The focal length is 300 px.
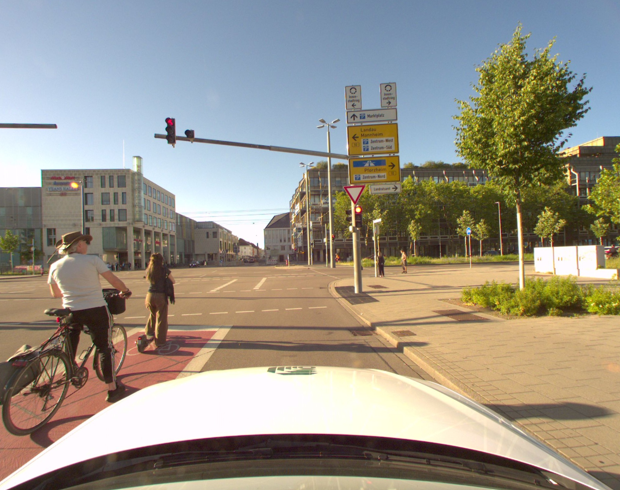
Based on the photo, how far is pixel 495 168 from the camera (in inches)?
301

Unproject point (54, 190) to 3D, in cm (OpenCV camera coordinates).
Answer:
(-5220, -1089, 5674)

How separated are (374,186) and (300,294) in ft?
16.1

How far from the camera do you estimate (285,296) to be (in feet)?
35.7

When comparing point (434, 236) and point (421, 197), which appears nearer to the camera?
point (421, 197)

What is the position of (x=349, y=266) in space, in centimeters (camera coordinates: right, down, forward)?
(393, 222, 3017)

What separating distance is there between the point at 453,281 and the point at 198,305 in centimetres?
1116

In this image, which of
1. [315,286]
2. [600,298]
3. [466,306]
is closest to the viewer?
[600,298]

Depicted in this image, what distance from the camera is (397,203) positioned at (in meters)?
69.2

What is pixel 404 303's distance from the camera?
28.2 feet

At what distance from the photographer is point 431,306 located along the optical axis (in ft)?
26.0

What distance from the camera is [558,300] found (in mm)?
6670

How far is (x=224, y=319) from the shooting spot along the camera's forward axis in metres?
6.98

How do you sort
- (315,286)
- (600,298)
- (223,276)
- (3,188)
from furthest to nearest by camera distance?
(3,188) > (223,276) > (315,286) > (600,298)

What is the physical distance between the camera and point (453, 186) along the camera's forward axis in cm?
5957

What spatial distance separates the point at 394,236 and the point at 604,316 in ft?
215

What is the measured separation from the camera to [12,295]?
11.9 metres

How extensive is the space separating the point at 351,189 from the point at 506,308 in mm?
6469

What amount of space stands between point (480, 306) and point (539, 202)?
3095 inches

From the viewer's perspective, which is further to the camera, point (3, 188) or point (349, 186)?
point (3, 188)

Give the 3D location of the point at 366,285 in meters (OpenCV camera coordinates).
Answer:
(2.60, 1.87, 14.03)

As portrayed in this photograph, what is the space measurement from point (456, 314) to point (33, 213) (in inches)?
3069
